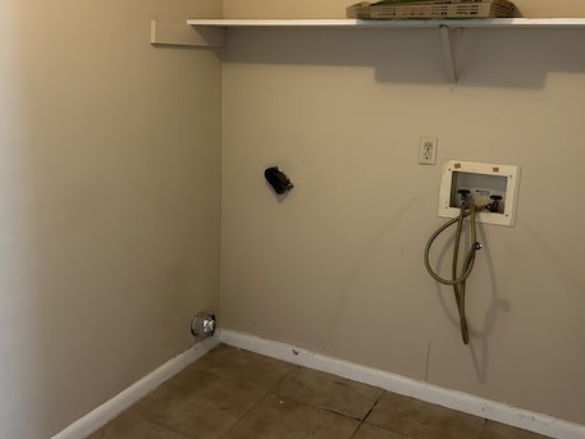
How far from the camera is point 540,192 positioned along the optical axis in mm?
2196

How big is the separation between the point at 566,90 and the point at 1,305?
196 cm

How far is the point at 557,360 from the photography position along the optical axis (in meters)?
2.30

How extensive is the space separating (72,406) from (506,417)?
163 cm

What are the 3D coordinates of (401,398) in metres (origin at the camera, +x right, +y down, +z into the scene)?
(0.45, 0.74, 2.59)

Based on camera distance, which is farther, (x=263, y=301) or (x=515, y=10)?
(x=263, y=301)

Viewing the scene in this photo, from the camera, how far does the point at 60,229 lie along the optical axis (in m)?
2.00

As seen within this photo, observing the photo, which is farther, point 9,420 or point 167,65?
point 167,65

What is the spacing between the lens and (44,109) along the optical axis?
73.3 inches

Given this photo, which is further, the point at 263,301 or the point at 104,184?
the point at 263,301

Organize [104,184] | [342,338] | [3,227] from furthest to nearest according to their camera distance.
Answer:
[342,338] → [104,184] → [3,227]

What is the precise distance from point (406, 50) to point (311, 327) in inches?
49.5

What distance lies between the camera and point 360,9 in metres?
2.02

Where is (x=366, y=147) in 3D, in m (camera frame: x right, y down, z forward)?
(0.30, -0.29, 2.44)

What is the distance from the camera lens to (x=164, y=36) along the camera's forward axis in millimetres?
2262

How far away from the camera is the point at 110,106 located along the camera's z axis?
82.8 inches

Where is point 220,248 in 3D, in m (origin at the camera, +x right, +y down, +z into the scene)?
(-0.34, 0.14, 2.87)

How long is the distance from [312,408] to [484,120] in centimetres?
131

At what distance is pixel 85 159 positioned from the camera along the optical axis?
204cm

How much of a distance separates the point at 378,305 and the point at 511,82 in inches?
40.7

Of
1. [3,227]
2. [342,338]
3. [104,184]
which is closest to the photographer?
[3,227]

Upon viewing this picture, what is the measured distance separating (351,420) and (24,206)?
4.75 ft

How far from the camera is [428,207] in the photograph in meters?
2.39
